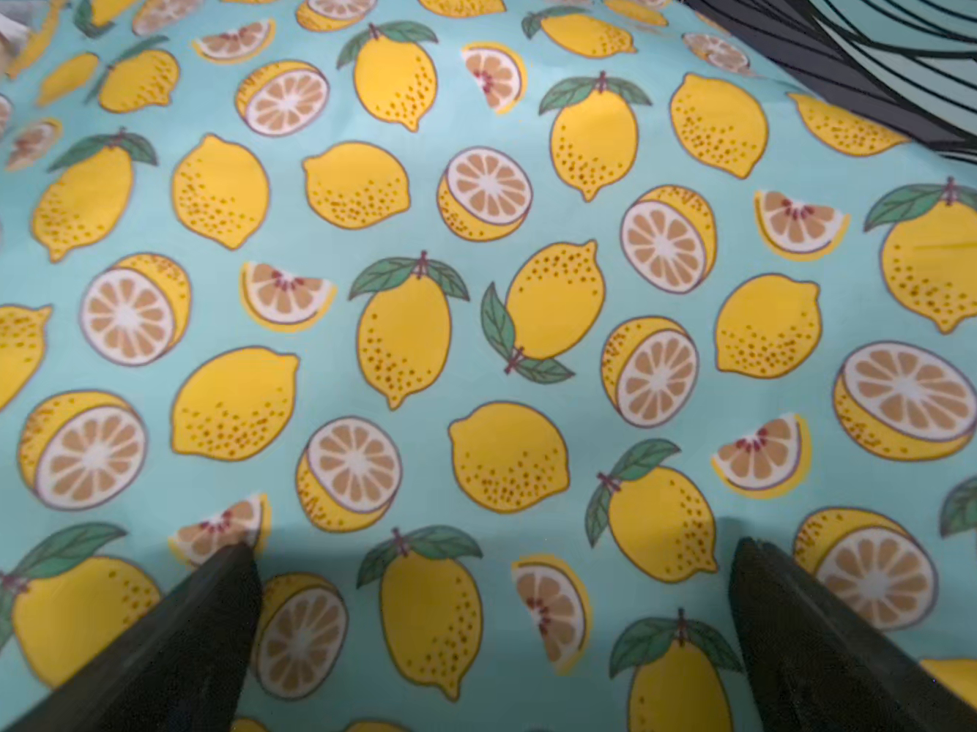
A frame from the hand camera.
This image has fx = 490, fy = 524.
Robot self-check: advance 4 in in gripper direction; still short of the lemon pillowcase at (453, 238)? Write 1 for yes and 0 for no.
0
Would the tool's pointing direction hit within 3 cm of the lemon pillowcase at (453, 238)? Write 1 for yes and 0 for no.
0
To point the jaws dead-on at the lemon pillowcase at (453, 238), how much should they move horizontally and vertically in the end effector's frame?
0.2 in to the left / 1.9 in up
